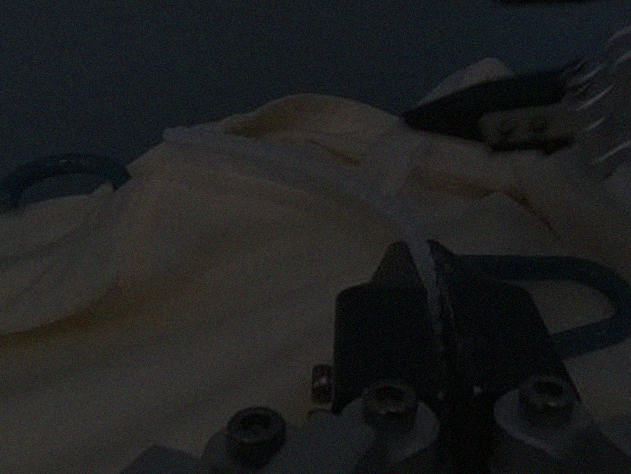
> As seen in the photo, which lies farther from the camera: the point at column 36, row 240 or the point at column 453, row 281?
The point at column 36, row 240.
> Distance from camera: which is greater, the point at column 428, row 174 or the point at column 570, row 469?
The point at column 428, row 174.
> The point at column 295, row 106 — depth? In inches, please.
12.7 inches.
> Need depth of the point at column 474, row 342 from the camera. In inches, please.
5.3 inches.
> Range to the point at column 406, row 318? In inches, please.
5.6 inches.
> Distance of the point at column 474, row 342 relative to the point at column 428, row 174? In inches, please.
6.5 inches.
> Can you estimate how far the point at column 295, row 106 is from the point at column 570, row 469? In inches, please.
9.8 inches.
